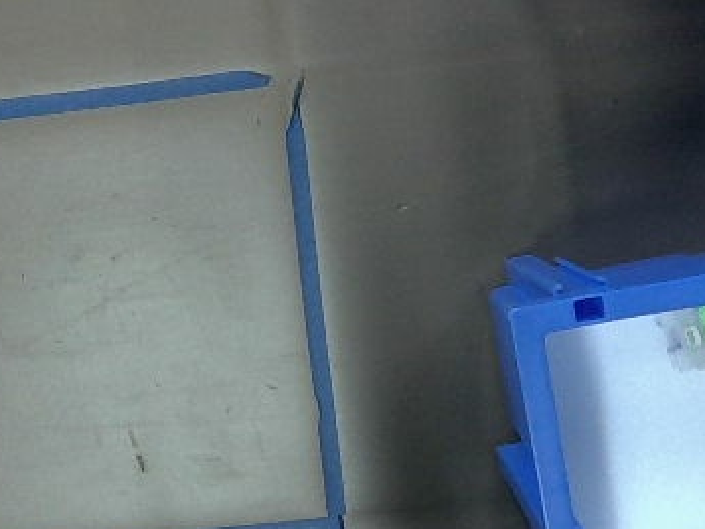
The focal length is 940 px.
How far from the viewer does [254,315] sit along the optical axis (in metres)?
0.49

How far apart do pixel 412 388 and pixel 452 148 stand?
4.93 inches

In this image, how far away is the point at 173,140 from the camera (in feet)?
1.57

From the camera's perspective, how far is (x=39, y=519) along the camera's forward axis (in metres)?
0.50

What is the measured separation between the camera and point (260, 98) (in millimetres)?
475

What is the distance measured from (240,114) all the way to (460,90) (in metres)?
0.11

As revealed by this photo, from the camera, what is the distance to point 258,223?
1.581 ft

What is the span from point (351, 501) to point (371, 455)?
0.090 ft

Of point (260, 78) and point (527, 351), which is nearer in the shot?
point (527, 351)

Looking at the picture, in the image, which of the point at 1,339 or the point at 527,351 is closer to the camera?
the point at 527,351

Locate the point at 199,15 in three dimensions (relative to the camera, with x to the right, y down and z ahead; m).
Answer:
(-0.077, -0.126, 0.470)

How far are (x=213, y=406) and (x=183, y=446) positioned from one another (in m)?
0.03

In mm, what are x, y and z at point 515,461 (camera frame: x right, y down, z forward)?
(82, 99, 478)

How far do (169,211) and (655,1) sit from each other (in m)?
0.27

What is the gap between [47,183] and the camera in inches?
18.89

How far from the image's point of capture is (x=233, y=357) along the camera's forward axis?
489mm

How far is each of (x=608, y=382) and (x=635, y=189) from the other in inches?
3.83

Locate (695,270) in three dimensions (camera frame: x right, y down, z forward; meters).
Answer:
(0.135, 0.002, 0.377)

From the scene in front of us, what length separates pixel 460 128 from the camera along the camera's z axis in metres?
0.48

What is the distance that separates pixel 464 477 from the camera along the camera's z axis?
49.6 cm

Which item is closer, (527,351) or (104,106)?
(527,351)
